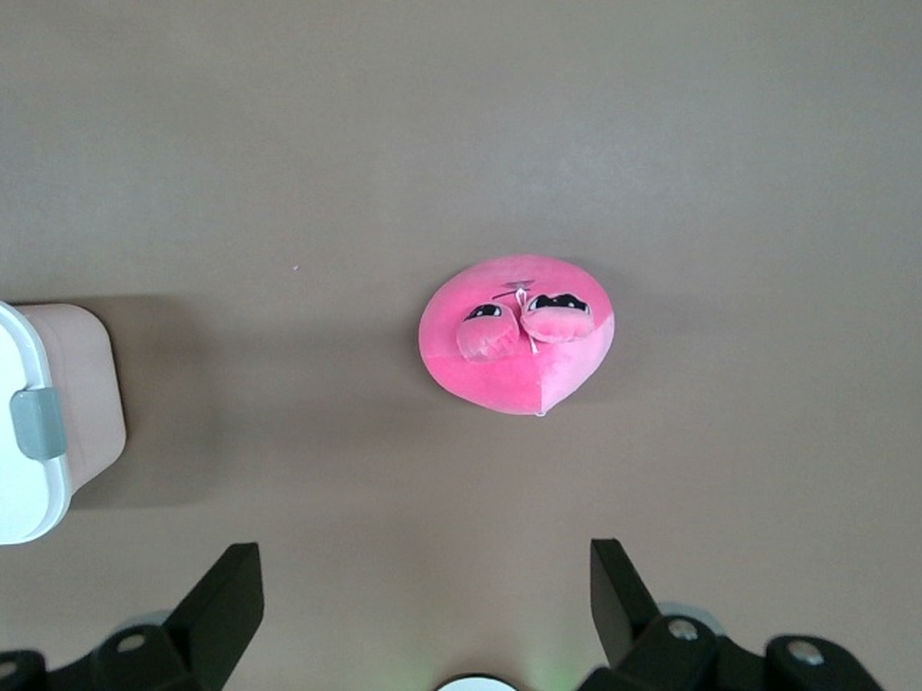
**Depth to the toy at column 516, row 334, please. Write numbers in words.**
Seventeen inches.

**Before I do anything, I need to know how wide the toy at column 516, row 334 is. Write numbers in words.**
Seven inches.

